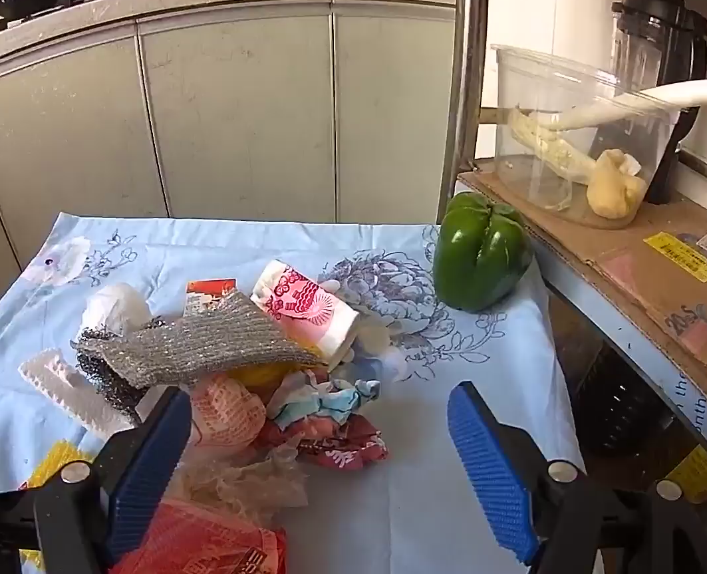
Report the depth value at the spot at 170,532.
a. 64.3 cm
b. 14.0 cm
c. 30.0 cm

b.

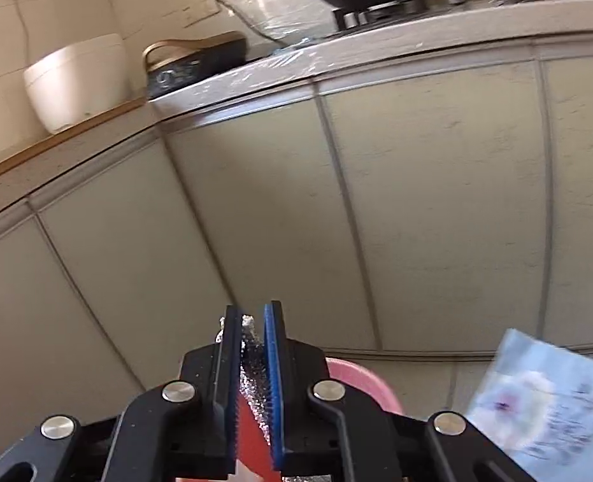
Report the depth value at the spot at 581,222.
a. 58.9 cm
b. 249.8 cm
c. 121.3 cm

a.

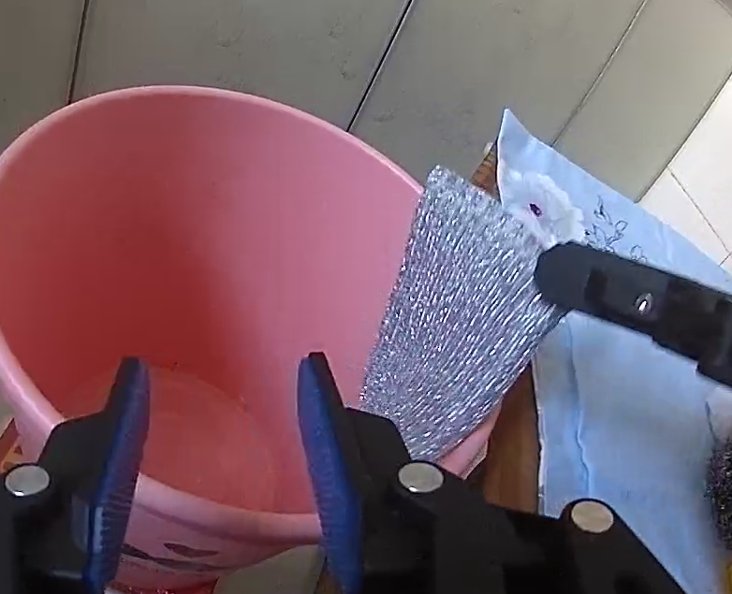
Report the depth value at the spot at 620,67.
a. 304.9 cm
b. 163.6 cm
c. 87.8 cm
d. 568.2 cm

c.

